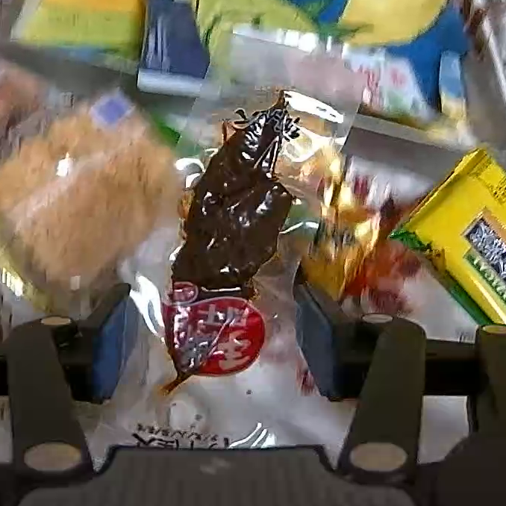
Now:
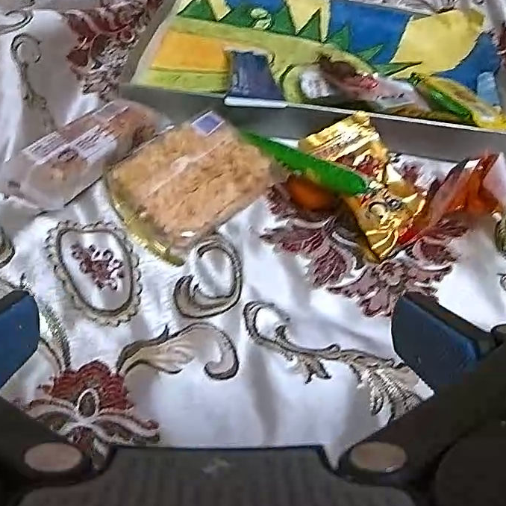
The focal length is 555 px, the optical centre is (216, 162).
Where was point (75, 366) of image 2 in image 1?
out of view
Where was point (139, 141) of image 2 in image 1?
[17, 122]
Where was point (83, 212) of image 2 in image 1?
out of view
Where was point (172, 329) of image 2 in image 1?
hidden
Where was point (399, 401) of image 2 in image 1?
out of view
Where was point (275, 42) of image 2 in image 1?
out of view
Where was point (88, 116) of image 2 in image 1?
out of view
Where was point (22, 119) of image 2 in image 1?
out of view
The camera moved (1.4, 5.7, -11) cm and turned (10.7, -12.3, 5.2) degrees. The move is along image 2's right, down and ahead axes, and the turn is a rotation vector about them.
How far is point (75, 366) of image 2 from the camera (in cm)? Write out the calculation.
Same point in image 1: out of view, so can't triangulate
Estimated depth ≈ 24.8 cm
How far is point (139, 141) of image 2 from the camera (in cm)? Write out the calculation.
Same point in image 1: (17, 122)
Lens distortion: too large to triangulate
Estimated depth ≈ 39.5 cm
